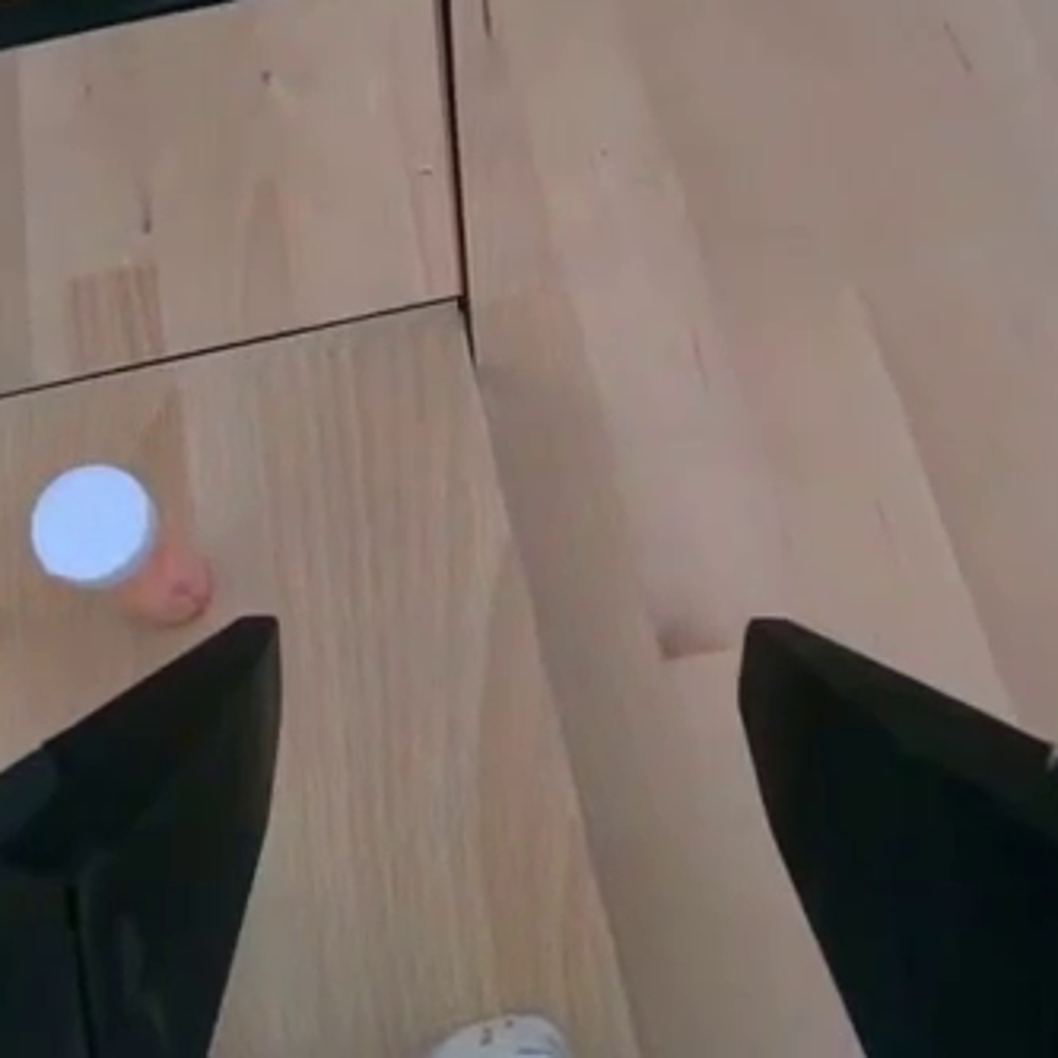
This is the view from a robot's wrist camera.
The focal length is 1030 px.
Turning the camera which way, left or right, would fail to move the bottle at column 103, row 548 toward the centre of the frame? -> right
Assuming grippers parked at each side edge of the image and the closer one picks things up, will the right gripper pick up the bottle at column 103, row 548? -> no
